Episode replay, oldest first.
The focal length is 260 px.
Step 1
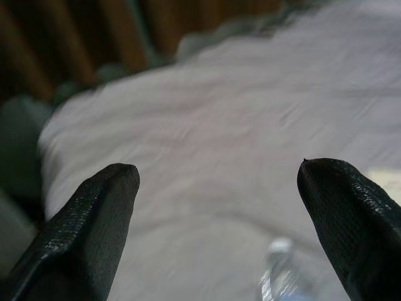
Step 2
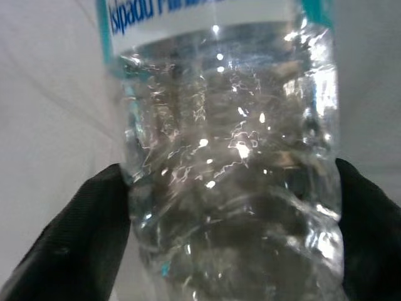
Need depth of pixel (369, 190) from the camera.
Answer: Looks like 0.070 meters.
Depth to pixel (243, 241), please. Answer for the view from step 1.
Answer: Maybe 0.371 meters.
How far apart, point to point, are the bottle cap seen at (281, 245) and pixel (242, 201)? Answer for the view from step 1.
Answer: Roughly 0.098 meters in a straight line.
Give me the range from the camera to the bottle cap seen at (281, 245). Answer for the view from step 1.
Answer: Somewhere near 0.355 meters.
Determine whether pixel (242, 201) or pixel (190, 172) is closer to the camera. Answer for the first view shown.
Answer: That would be pixel (242, 201).
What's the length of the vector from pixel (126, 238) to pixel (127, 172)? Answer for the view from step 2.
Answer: Around 0.022 meters.
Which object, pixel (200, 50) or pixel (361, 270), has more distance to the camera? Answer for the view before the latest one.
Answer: I think pixel (200, 50).
